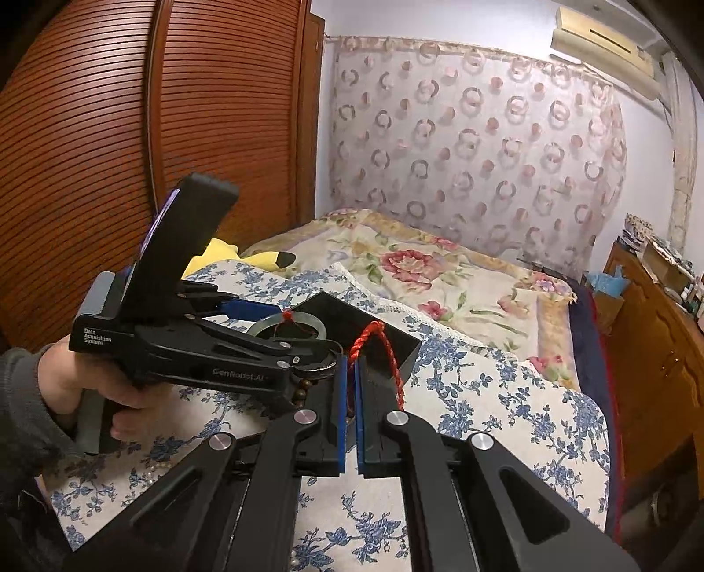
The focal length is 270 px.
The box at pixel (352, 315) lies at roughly 0.29m from the camera.
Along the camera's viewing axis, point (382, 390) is 0.10m out.
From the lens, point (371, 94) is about 1.64m away.
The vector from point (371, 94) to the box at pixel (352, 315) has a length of 2.08m.
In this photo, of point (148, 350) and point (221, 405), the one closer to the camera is point (148, 350).
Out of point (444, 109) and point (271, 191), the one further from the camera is point (444, 109).
